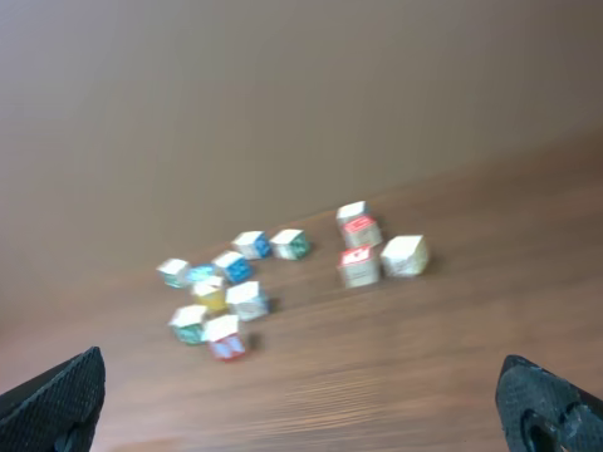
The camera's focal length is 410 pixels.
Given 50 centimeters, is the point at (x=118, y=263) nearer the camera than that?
no
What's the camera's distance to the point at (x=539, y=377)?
about 8.0 centimeters
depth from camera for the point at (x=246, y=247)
about 57.5 centimeters
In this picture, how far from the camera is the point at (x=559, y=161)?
about 49.2 centimeters
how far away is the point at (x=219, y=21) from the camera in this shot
about 52.6 centimeters
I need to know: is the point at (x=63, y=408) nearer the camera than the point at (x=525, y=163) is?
yes
